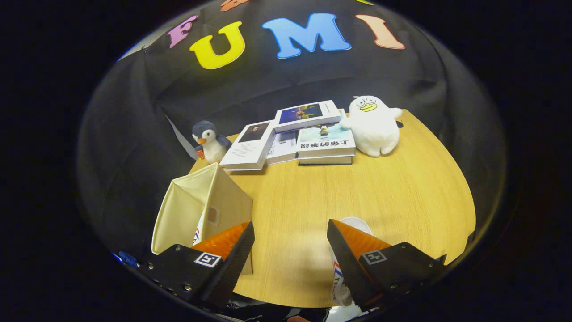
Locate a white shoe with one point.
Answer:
(338,289)

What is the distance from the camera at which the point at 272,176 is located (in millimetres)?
470

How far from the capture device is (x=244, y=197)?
0.372 m

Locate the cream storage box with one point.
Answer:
[201,210]

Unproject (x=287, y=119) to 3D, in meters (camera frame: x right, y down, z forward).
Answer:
(-0.012, -0.201, 0.522)

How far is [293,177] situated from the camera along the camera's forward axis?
0.441 meters

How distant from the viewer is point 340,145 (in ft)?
1.247

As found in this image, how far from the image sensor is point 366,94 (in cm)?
61.5

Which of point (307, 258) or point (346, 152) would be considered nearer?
point (307, 258)

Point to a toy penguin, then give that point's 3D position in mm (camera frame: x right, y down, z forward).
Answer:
[209,142], at (-322, -111, 516)

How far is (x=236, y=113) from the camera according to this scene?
2.612ft

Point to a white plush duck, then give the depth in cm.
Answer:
(374, 125), 34.0 cm

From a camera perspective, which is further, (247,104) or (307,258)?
(247,104)

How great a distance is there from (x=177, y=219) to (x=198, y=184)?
14.0 centimetres

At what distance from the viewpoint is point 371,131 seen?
35.0cm

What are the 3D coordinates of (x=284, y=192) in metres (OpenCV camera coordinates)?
(-0.016, 0.084, 0.412)

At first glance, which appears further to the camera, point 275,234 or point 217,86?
point 217,86

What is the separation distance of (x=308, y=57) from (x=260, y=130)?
1.554 ft

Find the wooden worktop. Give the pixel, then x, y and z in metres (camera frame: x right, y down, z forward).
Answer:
[401, 197], at (0.281, 0.088, 0.284)

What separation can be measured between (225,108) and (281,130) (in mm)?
517

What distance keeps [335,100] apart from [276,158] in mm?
508

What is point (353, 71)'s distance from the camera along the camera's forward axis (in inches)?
20.58
